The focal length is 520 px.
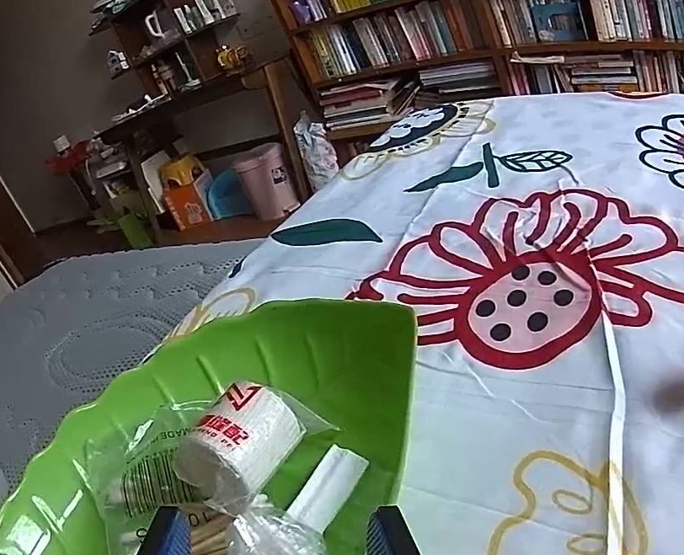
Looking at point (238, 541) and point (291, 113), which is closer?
point (238, 541)

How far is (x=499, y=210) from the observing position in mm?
331

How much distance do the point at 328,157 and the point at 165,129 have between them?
3.999 ft

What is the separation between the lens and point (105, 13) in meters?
2.340

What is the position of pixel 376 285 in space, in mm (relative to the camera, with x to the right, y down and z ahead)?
(20, 4, 305)

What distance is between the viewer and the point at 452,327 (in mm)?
256

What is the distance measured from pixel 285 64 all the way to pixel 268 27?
33.5cm

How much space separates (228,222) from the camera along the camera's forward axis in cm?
267.4

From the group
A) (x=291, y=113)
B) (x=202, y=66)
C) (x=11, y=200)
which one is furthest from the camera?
(x=11, y=200)

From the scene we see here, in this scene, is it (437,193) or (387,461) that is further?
(437,193)

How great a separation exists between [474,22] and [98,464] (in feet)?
6.109

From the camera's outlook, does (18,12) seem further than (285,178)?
Yes

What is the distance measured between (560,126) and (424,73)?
60.99 inches

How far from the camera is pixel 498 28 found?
1.617m

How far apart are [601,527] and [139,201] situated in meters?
3.051

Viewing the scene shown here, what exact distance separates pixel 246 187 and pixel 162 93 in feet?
2.581

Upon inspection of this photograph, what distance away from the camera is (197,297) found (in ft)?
3.695

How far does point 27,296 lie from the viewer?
1.710 metres

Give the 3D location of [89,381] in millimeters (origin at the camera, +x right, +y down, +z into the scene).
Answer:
(-526, 204, 978)

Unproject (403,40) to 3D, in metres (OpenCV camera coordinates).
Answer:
(0.252, -0.921, 1.844)

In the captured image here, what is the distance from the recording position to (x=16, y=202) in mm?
4169

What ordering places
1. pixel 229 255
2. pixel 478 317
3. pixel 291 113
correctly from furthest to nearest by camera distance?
pixel 291 113
pixel 229 255
pixel 478 317

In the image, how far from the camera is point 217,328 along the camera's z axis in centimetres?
25.0
